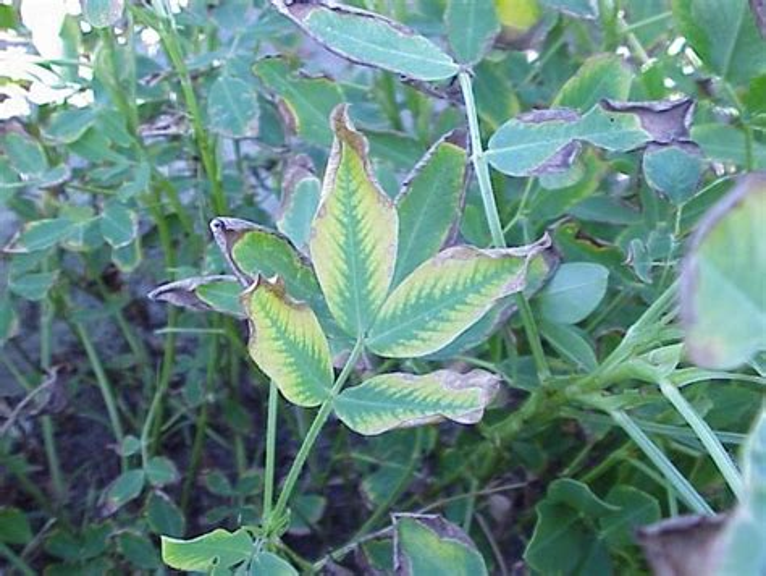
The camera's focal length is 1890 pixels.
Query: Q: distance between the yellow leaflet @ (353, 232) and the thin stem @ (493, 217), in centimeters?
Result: about 6.2 cm
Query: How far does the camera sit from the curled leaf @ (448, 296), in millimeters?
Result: about 405 mm
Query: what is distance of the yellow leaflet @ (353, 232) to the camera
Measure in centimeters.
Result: about 39.9 cm
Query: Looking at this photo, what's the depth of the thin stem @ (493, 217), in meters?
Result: about 0.451 m
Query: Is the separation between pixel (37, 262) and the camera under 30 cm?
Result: no
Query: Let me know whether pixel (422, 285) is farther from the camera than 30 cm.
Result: yes
